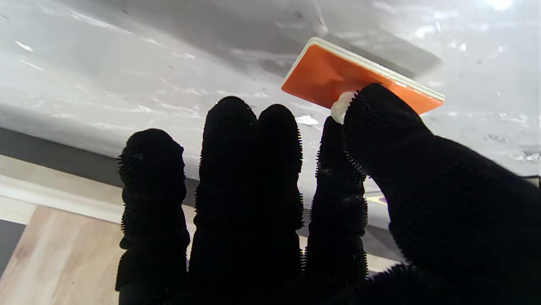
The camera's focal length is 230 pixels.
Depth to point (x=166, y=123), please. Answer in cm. Its depth is about 20.3 cm.
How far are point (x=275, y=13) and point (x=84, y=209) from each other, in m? I'd say 0.495 m.
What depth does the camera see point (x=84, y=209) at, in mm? Its depth is about 414 mm.
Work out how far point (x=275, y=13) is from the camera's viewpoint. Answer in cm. Somewhere near 7.7 cm.
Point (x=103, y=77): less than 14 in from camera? yes
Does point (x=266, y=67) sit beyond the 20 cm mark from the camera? no
